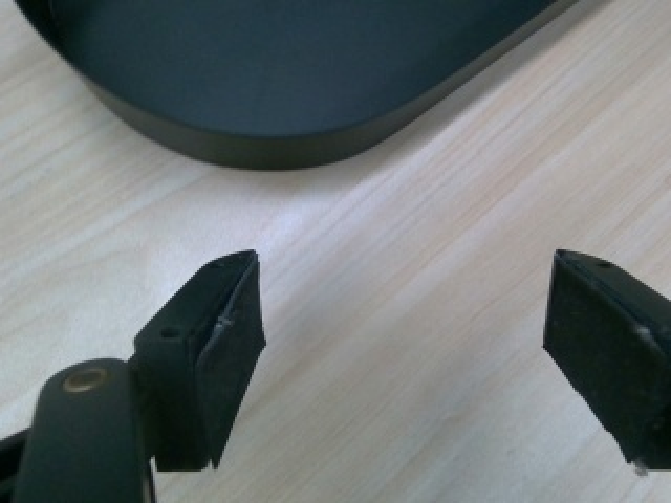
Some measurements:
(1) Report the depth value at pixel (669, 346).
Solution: 6.4 cm.
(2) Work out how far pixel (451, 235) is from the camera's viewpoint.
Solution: 16.0 cm.
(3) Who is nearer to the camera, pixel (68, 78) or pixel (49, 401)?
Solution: Pixel (49, 401).
